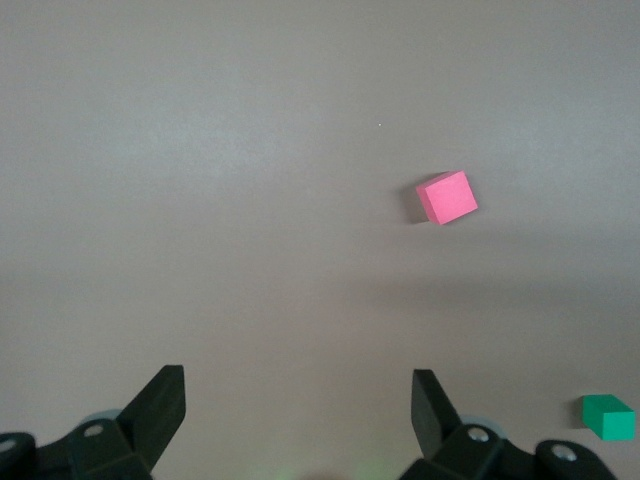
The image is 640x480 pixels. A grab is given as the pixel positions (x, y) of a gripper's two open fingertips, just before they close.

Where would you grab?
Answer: [[431, 172], [462, 220]]

